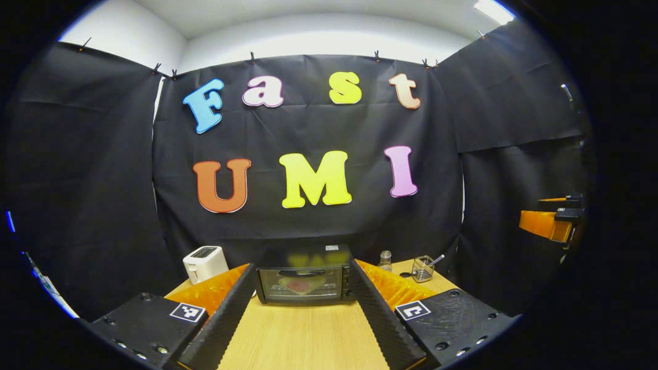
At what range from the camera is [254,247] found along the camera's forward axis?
816mm

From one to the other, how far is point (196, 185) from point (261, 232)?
406 mm

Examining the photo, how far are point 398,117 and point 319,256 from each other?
857mm

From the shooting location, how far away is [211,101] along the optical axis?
2.605ft

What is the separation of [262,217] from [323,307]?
20.11 inches

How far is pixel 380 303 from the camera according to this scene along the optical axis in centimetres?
8.2

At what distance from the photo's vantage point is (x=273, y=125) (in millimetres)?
868

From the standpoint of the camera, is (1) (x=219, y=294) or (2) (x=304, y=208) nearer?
(1) (x=219, y=294)

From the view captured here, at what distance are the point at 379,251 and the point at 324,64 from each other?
3.800 feet

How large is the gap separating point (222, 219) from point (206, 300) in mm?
849

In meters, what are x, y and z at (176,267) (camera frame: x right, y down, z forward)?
(-0.786, 0.514, 0.720)

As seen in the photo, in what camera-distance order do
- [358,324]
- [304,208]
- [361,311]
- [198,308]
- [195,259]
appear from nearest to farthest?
[198,308] < [358,324] < [361,311] < [195,259] < [304,208]

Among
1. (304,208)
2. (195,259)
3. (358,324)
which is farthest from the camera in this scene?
(304,208)

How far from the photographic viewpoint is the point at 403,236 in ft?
3.012

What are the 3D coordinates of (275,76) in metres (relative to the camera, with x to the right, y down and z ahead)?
(-0.269, -0.662, 0.874)

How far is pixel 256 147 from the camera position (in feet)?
2.803

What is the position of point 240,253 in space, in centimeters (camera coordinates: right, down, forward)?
(-40.4, 37.0, 80.3)

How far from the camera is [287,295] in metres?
0.516

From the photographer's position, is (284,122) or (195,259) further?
(284,122)

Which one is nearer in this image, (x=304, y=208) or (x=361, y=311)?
(x=361, y=311)

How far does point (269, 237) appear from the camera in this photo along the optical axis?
0.831 meters

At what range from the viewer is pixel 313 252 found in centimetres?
64.2

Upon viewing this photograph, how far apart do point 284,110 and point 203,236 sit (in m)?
0.804
